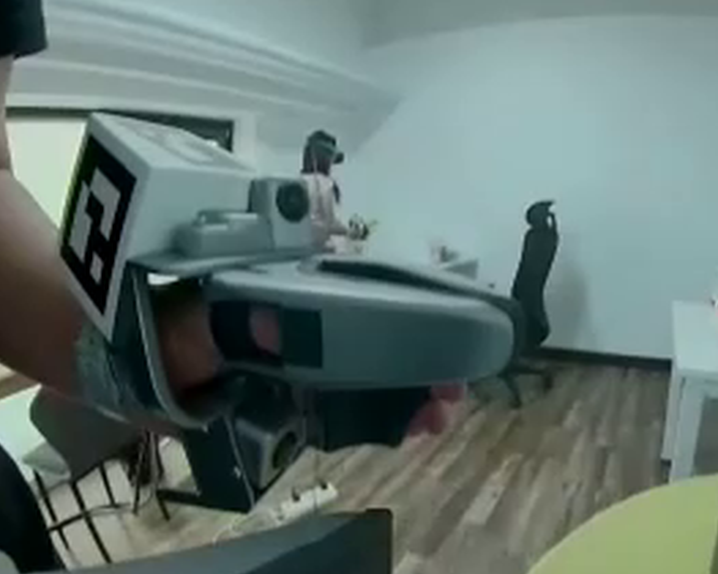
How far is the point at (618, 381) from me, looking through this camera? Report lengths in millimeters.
around 2284 millimeters
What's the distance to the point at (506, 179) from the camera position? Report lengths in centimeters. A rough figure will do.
around 286 centimeters
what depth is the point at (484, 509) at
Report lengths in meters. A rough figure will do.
around 1.46 meters
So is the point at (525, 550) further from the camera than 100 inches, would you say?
no
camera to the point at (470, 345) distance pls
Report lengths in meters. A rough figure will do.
around 0.14 meters
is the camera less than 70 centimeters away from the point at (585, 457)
no
